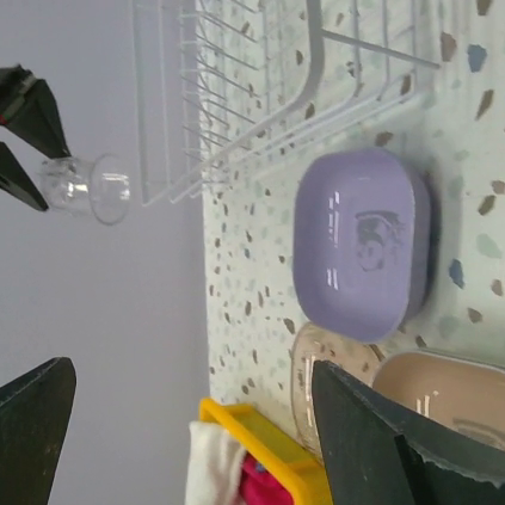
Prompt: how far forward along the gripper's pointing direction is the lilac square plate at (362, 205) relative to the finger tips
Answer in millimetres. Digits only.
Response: 230

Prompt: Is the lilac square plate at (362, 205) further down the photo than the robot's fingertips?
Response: no

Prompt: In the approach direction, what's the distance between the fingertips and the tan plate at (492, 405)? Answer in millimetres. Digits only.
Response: 49

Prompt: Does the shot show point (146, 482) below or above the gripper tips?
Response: below

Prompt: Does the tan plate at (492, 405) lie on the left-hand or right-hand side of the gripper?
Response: right

